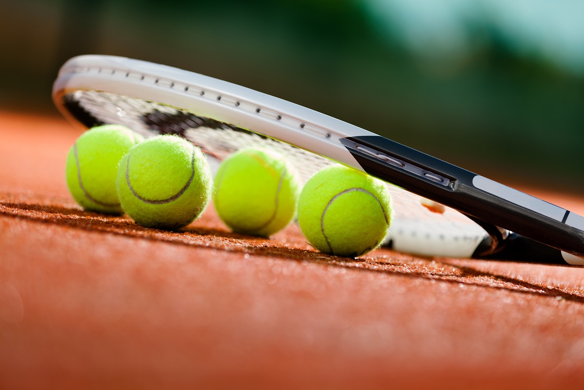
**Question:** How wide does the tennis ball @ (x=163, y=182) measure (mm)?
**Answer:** 66

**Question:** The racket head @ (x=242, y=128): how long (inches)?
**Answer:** 12.8

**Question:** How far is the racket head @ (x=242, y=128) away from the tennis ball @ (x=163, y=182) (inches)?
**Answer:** 2.8

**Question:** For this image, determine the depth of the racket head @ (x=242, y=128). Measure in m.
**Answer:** 0.531

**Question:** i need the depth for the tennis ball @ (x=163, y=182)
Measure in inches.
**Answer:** 21.8

